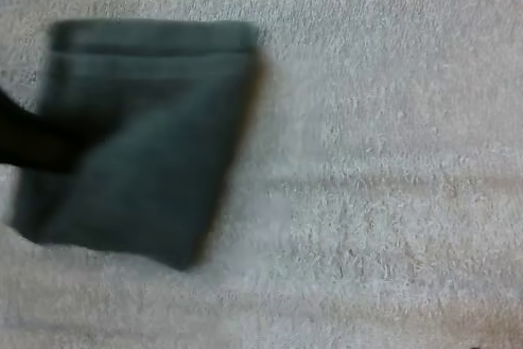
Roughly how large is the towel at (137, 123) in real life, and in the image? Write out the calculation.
Real size: about 14.7 cm
Opposite edges: (112, 250), (159, 21)
Size in the image = sqrt((159 - 112)^2 + (250 - 21)^2) = 234 px
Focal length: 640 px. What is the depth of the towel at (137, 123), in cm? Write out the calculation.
Depth = focal length * real size / size in the image = 640 * 14.7 / 234 = 40.2 cm
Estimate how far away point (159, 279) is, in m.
0.383
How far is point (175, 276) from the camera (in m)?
0.379
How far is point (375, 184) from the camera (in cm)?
33.6
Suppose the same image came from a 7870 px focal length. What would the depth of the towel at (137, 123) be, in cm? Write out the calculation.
Depth = focal length * real size / size in the image = 7870 * 14.7 / 234 = 494.4 cm
